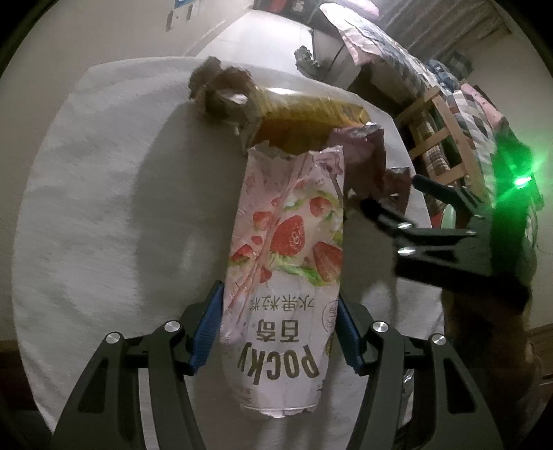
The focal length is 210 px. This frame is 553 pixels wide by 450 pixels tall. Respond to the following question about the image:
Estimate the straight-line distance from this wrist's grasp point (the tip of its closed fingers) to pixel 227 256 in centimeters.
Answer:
4.8

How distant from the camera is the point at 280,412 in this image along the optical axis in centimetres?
7.3

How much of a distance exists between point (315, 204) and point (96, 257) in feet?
0.521

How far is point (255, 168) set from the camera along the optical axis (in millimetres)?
128

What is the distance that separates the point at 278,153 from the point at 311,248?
0.066 meters

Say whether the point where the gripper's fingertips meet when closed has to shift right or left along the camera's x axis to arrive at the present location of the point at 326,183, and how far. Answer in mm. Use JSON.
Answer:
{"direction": "right", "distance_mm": 28}

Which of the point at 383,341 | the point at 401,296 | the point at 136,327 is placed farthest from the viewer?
the point at 401,296

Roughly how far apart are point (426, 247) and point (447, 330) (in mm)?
266

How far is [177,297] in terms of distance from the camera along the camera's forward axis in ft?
0.437

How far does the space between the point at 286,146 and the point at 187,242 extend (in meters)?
0.113

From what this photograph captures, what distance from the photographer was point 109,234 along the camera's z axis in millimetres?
123

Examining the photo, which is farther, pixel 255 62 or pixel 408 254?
pixel 255 62

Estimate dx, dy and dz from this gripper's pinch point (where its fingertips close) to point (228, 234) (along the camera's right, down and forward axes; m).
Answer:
(-0.037, -0.034, 0.030)

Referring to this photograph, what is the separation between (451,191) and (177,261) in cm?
25.9

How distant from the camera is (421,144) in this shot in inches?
23.78

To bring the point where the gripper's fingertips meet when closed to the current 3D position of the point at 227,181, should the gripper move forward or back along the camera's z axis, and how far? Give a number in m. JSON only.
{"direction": "forward", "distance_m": 0.041}

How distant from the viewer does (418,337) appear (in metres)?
0.210

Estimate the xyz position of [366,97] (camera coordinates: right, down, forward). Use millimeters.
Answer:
(368, -561, 693)

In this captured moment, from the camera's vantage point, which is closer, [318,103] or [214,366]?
[214,366]

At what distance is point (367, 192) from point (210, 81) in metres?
0.161

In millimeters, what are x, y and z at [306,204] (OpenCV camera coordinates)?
(16, -16, 112)

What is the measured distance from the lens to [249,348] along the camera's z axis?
89 millimetres

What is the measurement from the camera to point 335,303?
0.096m

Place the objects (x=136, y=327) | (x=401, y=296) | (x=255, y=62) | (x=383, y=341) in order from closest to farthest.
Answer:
(x=383, y=341), (x=136, y=327), (x=401, y=296), (x=255, y=62)

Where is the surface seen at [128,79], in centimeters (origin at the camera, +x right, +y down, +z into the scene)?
(-17.9, -18.6, 15.6)

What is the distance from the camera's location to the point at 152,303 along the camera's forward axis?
4.93 inches

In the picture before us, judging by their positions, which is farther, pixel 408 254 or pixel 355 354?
pixel 408 254
